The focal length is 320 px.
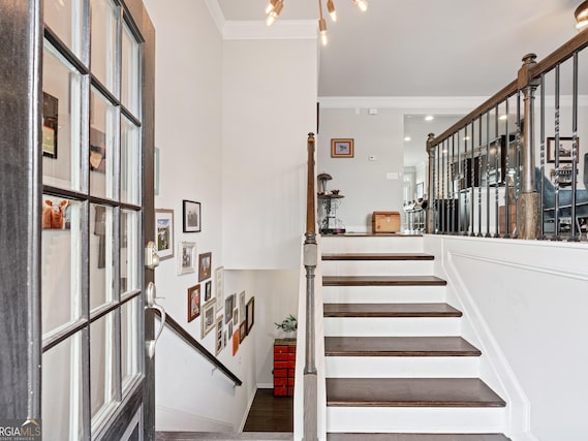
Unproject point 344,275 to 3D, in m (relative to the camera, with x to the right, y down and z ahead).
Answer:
(0.45, 0.48, 2.80)

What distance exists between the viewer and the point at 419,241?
3172 mm

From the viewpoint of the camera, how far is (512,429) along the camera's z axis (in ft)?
5.36

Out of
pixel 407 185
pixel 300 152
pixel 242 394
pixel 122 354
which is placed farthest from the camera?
pixel 407 185

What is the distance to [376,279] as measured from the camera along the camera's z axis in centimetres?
266

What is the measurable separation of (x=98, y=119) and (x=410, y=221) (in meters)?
9.18

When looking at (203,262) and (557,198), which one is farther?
(203,262)

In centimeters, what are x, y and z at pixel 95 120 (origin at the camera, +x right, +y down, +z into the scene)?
(-52, -26, 87)

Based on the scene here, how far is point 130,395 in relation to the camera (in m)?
0.98

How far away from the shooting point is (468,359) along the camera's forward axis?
6.38 feet

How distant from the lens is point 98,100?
2.89 ft

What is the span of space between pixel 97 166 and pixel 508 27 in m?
4.73

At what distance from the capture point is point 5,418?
0.53 meters

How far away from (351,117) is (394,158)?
1136 mm

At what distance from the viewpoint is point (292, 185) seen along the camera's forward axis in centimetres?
363

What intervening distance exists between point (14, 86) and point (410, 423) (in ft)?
6.73

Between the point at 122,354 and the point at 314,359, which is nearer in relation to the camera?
the point at 122,354

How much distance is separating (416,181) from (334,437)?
12762 mm

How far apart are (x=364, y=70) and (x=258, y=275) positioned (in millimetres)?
3667

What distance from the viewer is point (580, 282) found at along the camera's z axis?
1248 mm

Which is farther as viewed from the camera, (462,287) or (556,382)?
(462,287)

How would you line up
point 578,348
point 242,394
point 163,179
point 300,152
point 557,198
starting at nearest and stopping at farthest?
point 578,348 → point 557,198 → point 163,179 → point 300,152 → point 242,394

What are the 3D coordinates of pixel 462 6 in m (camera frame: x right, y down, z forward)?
(1.81, -2.29, 3.39)
